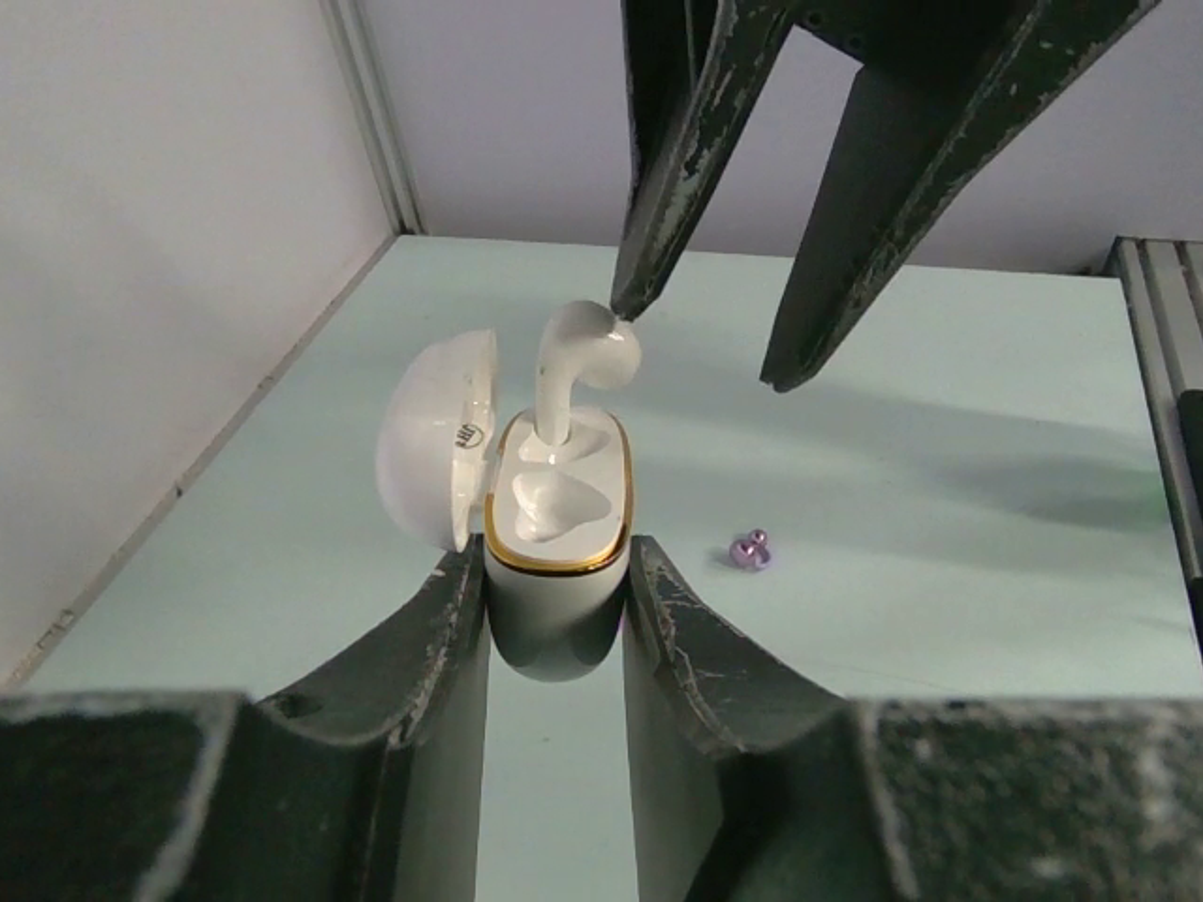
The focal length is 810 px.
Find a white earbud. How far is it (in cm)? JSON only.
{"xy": [587, 342], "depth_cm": 13.6}
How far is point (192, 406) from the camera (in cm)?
68.8
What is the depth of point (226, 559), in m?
0.599
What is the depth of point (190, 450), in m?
0.694
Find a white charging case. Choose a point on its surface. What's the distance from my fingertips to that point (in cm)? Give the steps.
Where the fingertips would meet: pixel (564, 555), depth ≈ 14.9 cm
White charging case: pixel (547, 493), depth ≈ 13.0 cm
Ahead = object depth - fingertip depth = 13.0 - 14.9 = -1.9 cm
Right of the fingertips ≈ -0.2 cm
Down from the fingertips ≈ -1.2 cm
Straight-line distance = √(ahead² + right² + down²) = √((-1.9)² + (-0.2)² + (-1.2)²) = 2.3 cm
